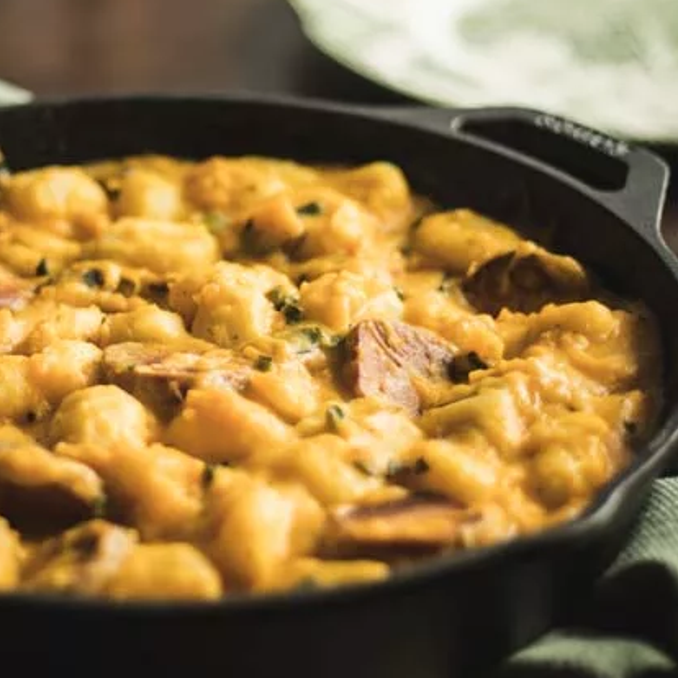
front-most of the creamy pumpkin sauce, the skillet rim near column 236, row 601: the skillet rim
the skillet side handle near column 562, row 151 camera distance: 0.950 m
approx. length of the sliced sausage near column 397, row 529: 0.037 m
viewer distance to the sliced sausage near column 397, row 529: 0.743 m
